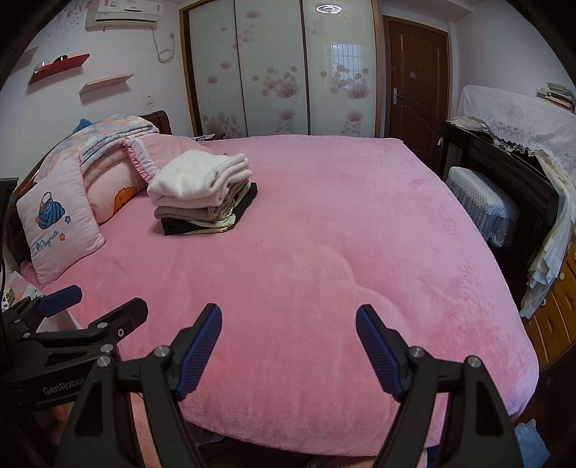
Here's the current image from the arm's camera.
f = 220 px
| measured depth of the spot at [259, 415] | 245 mm. |
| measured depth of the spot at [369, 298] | 383 mm. |
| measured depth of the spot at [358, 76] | 1569 mm. |
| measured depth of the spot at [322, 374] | 283 mm. |
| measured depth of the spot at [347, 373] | 281 mm. |
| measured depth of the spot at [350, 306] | 374 mm. |
